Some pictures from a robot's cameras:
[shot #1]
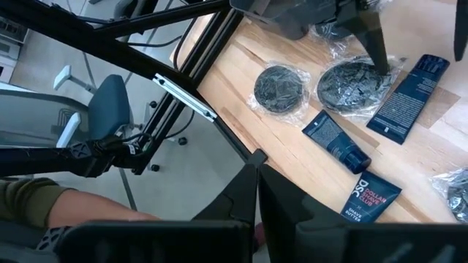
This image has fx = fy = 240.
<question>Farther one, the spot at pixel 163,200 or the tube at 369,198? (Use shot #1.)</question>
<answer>I'd go with the spot at pixel 163,200.</answer>
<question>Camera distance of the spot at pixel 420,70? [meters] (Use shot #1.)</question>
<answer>That's 0.28 m.</answer>
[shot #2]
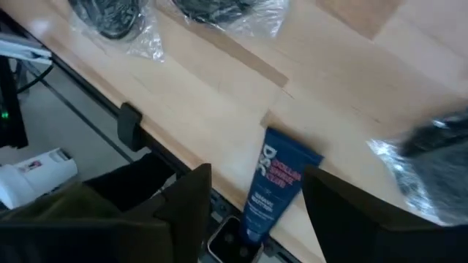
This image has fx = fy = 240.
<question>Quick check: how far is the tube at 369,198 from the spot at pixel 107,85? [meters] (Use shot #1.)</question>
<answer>~2.13 m</answer>
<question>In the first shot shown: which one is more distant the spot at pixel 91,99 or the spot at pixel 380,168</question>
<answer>The spot at pixel 91,99 is deeper.</answer>
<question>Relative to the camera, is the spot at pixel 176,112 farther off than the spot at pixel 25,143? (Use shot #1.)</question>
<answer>no</answer>
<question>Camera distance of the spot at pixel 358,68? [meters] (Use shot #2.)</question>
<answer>Close to 0.13 m.</answer>
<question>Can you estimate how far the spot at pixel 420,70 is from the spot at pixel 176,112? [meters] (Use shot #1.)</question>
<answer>Just about 0.49 m.</answer>
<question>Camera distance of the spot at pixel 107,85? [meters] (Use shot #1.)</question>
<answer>I'd estimate 1.96 m.</answer>
